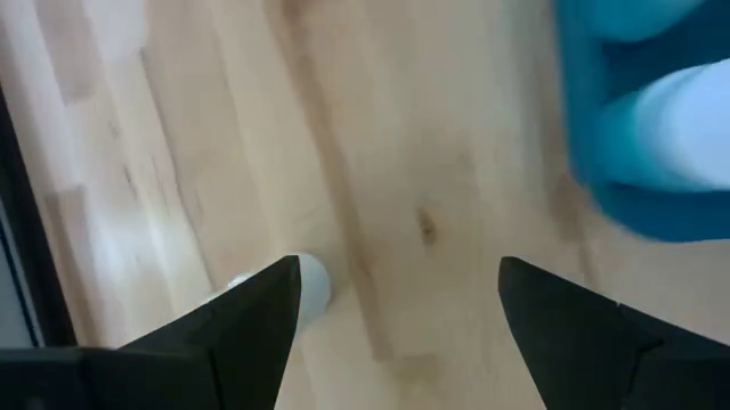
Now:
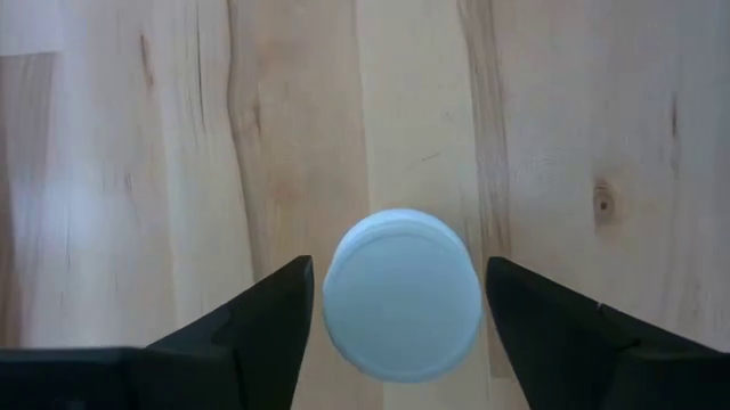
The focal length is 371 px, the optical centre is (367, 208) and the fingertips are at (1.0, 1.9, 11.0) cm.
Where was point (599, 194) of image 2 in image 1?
[423, 223]
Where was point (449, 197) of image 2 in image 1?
[322, 239]
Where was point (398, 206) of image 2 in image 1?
[291, 251]
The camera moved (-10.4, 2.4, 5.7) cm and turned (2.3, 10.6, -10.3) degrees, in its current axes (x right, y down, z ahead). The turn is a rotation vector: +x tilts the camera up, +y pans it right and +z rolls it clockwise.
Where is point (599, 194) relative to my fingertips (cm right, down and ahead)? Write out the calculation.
In image 1: (423, 223)
Lens distortion: small
With the camera's turn undone = (423, 223) rotated by (-2.3, -10.6, 10.3) degrees = (349, 241)
Shift in x = 349 - 599 = -250 px
Pixels from centre = 349 - 367 = -18 px
Depth = (focal length * move right - pixels from centre * move ahead) / shift = (371 * (-10.4) - (-18) * 5.7) / (-250) = (-3858.4 - (-102.6)) / (-250) = -3755.8 / (-250) = 15.0 cm
Right of the camera = (x - centre x) * depth / focal length = (599 - 367) * 15.0 / 371 = 9.4 cm
Down from the camera = (y - centre y) * depth / focal length = (194 - 208) * 15.0 / 371 = -0.6 cm
From the fingertips = (right, down, depth) - fingertips = (9.4, -0.6, 15.0) - (1.0, 1.9, 11.0) = (8.4, -2.5, 4.0) cm
Between the fingers? no
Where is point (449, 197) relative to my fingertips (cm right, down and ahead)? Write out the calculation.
In image 1: (322, 239)
Lens distortion: small
With the camera's turn undone = (322, 239) rotated by (-2.3, -10.6, 10.3) degrees = (243, 240)
Shift in x = 243 - 449 = -206 px
Pixels from centre = 243 - 367 = -124 px
Depth = (focal length * move right - pixels from centre * move ahead) / shift = (371 * (-10.4) - (-124) * 5.7) / (-206) = (-3858.4 - (-706.8)) / (-206) = -3151.6 / (-206) = 15.3 cm
Right of the camera = (x - centre x) * depth / focal length = (449 - 367) * 15.3 / 371 = 3.4 cm
Down from the camera = (y - centre y) * depth / focal length = (197 - 208) * 15.3 / 371 = -0.5 cm
From the fingertips = (right, down, depth) - fingertips = (3.4, -0.5, 15.3) - (1.0, 1.9, 11.0) = (2.4, -2.4, 4.3) cm
Between the fingers? no
